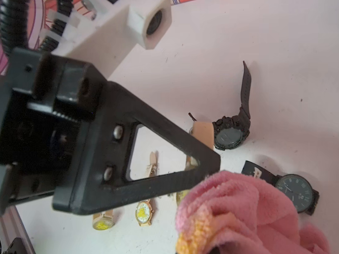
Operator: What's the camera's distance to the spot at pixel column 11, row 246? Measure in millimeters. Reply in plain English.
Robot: In camera coordinates, the spot at pixel column 11, row 246 has a depth of 523 millimeters.
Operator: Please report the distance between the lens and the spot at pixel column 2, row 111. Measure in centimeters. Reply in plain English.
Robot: From the lens, the spot at pixel column 2, row 111 is about 10.1 centimeters away.
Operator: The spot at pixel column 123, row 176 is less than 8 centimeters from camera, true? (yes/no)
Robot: no
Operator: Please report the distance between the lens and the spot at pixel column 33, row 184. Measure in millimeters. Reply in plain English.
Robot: The spot at pixel column 33, row 184 sits 114 millimeters from the camera.
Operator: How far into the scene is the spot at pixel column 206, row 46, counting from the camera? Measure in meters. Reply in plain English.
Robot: The spot at pixel column 206, row 46 sits 0.460 meters from the camera.
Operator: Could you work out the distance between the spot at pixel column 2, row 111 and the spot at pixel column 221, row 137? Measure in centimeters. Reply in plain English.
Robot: Measured point to point, the spot at pixel column 2, row 111 and the spot at pixel column 221, row 137 are 22.8 centimeters apart.
